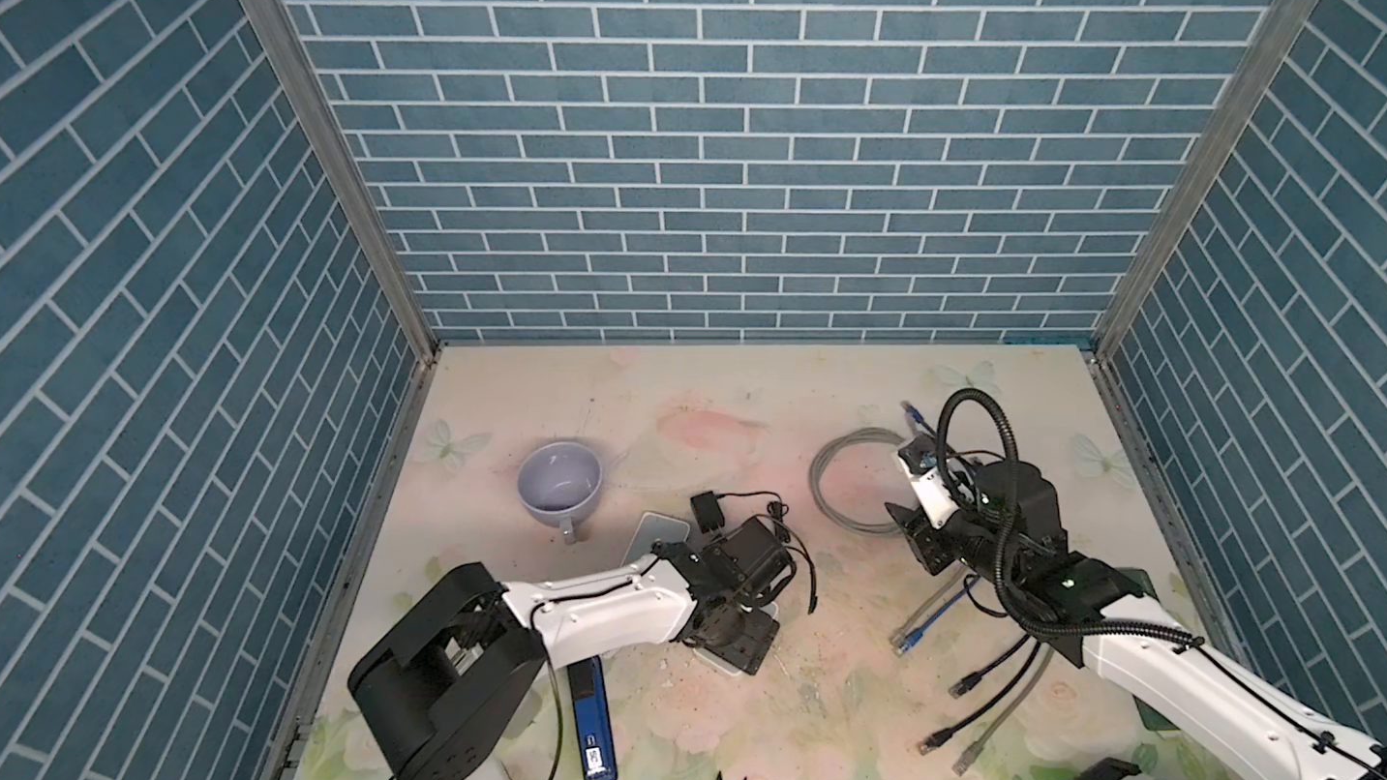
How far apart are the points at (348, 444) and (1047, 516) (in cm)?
94.6
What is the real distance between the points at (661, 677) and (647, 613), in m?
0.337
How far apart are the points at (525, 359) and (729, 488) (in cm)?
45.1
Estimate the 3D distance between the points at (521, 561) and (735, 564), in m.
0.395
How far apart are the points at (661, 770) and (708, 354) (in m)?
0.664
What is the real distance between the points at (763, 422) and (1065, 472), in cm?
46.5
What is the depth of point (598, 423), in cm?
113.5
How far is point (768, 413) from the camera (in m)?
1.157
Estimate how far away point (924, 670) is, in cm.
88.4
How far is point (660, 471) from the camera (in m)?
1.084
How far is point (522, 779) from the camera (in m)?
0.801
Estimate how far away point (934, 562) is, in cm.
75.7
